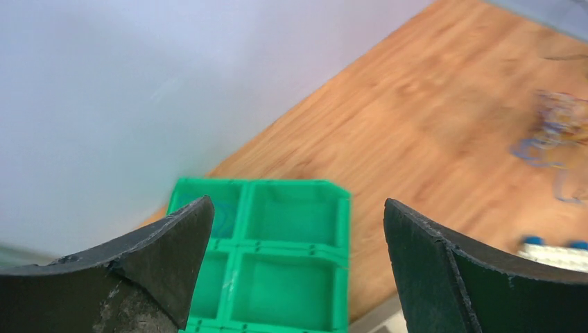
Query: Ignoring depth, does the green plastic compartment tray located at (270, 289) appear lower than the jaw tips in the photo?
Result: Yes.
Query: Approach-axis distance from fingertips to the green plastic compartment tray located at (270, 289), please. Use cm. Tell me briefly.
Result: 8.5 centimetres or so.
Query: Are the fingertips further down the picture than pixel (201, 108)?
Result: Yes.
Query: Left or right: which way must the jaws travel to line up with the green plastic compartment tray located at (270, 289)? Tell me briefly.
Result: Left, that's it.
